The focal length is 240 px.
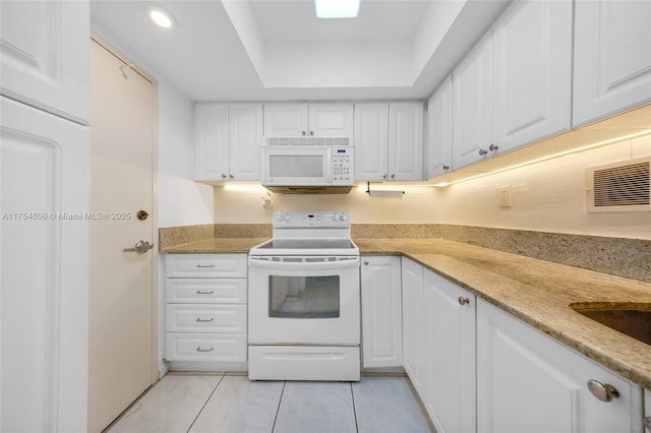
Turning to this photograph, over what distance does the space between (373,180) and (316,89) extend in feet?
2.74

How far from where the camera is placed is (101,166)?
123 cm

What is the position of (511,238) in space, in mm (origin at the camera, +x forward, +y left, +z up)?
(1453, -1130, -133)

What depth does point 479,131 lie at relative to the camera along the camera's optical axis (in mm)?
1257

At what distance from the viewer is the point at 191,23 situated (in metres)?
1.22

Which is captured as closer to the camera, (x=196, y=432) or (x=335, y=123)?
(x=196, y=432)

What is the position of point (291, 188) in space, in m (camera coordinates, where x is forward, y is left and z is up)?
(2.07, 0.30, 0.24)

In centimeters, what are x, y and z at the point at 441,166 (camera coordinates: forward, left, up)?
(169, -82, 36)

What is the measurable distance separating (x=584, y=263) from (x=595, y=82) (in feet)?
2.50

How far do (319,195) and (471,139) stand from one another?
51.5 inches

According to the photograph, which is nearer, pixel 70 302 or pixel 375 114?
pixel 70 302

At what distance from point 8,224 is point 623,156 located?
1812 mm

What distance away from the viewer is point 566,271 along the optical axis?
3.34ft

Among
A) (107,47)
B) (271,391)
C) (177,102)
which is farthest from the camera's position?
(177,102)

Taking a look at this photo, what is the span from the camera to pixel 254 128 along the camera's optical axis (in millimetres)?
2016

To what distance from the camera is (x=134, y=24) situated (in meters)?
1.23

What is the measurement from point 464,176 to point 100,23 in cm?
238

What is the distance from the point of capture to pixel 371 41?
5.80ft

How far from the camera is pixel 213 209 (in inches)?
91.4

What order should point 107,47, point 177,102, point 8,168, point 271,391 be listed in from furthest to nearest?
point 177,102 → point 271,391 → point 107,47 → point 8,168

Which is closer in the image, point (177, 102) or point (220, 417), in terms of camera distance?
point (220, 417)

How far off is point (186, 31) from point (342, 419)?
2.28m

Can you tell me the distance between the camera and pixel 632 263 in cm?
89
